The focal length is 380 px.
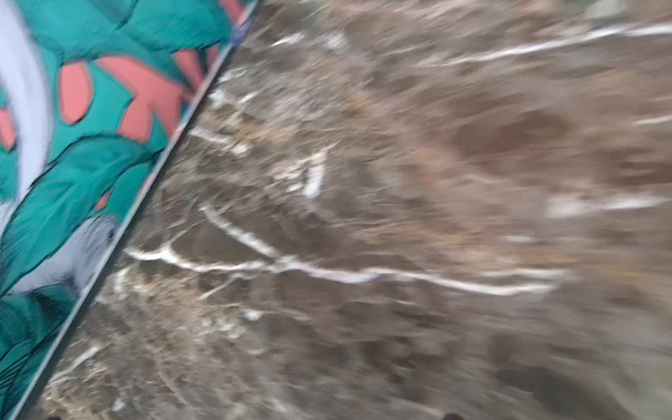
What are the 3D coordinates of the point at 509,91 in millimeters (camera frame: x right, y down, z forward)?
(115, -76, 300)

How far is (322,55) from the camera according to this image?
35.4cm

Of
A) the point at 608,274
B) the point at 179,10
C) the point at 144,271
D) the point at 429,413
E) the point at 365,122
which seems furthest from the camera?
the point at 179,10

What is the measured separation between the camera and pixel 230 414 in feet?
0.696

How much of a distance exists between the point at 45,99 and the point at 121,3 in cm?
11.1

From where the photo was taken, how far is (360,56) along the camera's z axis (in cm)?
34.5

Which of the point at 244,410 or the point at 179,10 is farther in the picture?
the point at 179,10

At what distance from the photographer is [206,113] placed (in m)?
0.342

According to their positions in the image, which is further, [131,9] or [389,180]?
[131,9]

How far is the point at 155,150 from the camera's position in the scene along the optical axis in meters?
0.361

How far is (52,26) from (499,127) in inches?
12.87

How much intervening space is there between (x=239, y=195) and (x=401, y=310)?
142 millimetres

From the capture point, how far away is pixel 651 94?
0.282 meters

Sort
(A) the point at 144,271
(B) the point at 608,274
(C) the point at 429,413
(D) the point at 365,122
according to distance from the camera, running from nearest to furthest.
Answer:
1. (C) the point at 429,413
2. (B) the point at 608,274
3. (A) the point at 144,271
4. (D) the point at 365,122

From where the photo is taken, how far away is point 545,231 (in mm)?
247

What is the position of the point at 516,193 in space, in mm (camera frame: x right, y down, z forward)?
(104, -9, 261)

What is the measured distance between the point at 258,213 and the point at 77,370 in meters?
0.168

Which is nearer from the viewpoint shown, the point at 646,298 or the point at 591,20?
the point at 646,298

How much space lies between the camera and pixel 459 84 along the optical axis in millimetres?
311

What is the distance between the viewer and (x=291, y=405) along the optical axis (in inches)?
8.35

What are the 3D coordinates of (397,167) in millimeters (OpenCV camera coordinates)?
(39, -27, 283)

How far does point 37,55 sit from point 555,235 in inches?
14.05

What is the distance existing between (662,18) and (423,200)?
19.7cm
